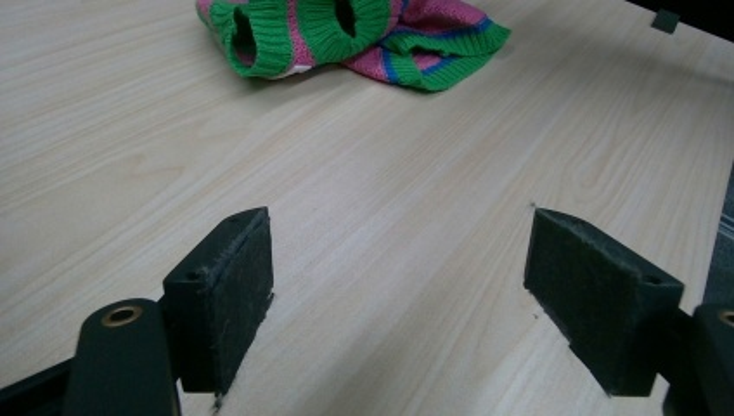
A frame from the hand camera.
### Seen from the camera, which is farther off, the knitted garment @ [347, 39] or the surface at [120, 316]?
the knitted garment @ [347, 39]

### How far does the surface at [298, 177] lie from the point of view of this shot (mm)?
195mm

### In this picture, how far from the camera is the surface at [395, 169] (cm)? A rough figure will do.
21cm

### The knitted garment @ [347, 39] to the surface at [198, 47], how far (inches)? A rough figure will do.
4in

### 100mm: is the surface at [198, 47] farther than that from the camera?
yep

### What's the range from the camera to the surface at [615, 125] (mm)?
254mm

